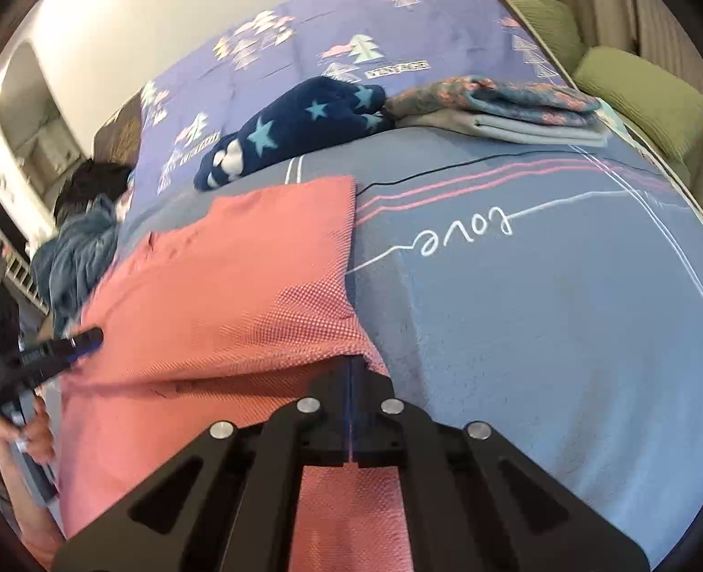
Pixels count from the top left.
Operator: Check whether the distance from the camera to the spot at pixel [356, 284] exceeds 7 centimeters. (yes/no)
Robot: yes
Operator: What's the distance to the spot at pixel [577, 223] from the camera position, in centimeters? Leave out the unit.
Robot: 13.5
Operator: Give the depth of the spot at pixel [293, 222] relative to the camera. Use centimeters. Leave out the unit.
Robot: 19.0
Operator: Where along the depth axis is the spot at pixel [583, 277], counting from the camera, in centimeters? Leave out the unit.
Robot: 11.3
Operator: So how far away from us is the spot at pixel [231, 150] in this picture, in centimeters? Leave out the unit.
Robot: 38.0
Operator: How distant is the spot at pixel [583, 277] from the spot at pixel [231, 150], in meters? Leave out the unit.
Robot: 0.468
